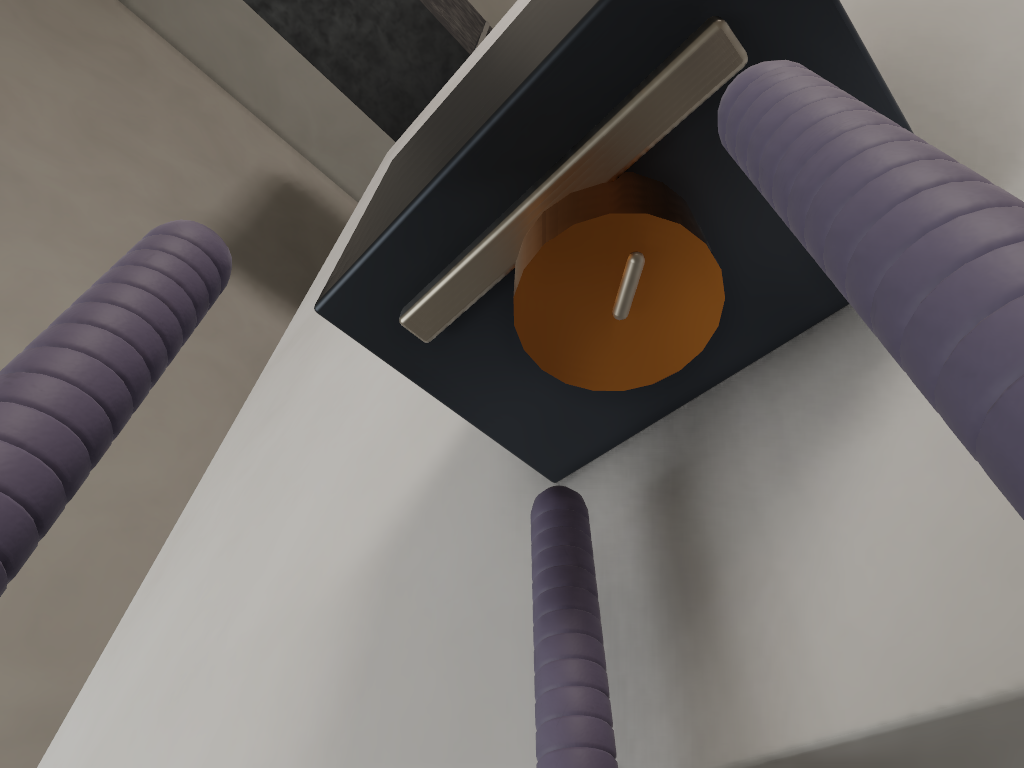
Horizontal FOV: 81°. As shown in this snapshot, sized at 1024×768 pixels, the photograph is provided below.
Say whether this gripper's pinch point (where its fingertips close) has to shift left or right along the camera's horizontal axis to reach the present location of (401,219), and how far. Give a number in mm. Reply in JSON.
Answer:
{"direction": "left", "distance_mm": 27}

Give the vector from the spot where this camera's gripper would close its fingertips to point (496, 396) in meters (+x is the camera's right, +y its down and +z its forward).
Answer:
(-0.002, 0.021, 0.061)

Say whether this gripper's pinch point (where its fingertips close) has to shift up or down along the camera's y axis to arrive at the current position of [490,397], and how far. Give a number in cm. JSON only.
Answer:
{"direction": "down", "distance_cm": 2.1}

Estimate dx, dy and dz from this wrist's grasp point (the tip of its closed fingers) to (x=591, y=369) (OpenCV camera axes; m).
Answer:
(0.024, 0.013, 0.020)

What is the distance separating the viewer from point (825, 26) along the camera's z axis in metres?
0.130

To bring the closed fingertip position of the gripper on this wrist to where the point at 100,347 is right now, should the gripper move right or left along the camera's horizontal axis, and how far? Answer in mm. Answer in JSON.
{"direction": "left", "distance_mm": 59}

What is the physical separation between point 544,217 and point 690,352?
0.051 metres

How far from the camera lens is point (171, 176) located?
260.7 cm

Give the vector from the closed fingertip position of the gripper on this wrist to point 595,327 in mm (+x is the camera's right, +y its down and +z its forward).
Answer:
(24, 2, 12)

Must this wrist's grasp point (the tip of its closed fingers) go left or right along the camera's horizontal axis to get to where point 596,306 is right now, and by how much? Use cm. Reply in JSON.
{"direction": "right", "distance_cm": 2.4}

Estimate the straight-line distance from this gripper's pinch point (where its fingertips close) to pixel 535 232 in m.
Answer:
0.024

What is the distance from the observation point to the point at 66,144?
7.506 feet

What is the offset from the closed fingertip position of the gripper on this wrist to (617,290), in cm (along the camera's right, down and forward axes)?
(2.8, -0.6, 0.5)

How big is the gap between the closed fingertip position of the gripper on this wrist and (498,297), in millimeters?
37

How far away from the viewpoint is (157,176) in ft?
8.353

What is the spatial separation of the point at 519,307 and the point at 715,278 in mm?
47

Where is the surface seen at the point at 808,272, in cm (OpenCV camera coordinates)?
(8.3, -3.1, 16.8)

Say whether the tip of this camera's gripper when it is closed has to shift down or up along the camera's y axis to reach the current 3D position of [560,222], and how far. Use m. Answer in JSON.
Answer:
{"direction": "up", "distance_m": 0.021}

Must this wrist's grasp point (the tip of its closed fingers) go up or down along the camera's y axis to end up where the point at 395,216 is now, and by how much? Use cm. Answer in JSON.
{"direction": "up", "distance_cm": 3.0}

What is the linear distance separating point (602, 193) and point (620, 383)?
0.051 meters
